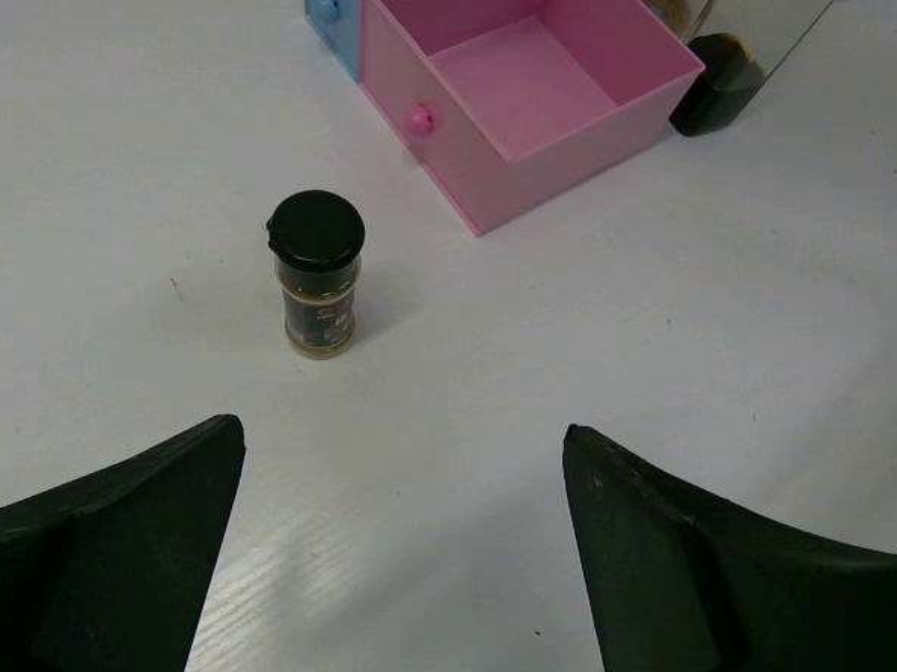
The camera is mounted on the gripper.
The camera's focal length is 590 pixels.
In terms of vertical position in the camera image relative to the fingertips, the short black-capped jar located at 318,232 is further up.
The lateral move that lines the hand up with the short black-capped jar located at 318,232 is 3.9 centimeters left.
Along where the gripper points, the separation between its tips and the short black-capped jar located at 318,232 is 12.1 centimeters.
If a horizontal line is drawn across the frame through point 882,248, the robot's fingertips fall below it.
